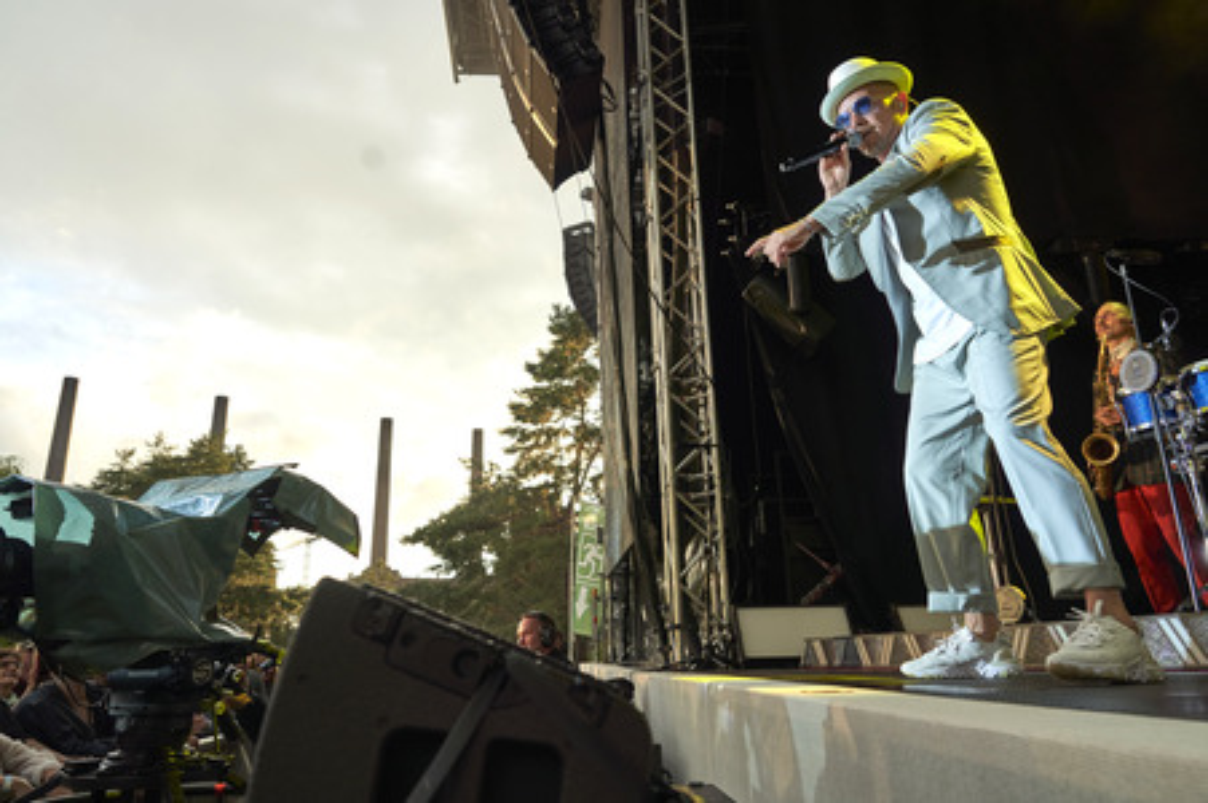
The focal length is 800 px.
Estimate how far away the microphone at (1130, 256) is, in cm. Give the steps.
Opposite edges: (1105, 257), (1163, 257)
True size across the line of sight: about 27.5 cm
Size in pixels = 1163 - 1105 = 58 px
Depth = focal length * true size / size in pixels = 800 * 27.5 / 58 = 379.3 cm
